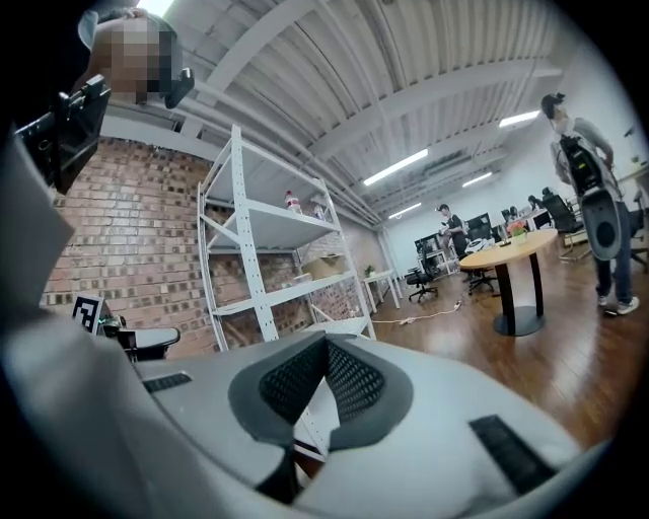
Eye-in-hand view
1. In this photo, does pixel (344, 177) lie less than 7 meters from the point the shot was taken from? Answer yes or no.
yes
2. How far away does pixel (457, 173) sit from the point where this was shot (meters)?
3.238 meters
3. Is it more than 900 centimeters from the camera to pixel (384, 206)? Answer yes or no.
no
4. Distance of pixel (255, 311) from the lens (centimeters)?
110.0 centimeters
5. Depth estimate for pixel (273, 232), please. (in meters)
1.049 meters
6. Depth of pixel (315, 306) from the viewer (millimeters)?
1576 millimeters
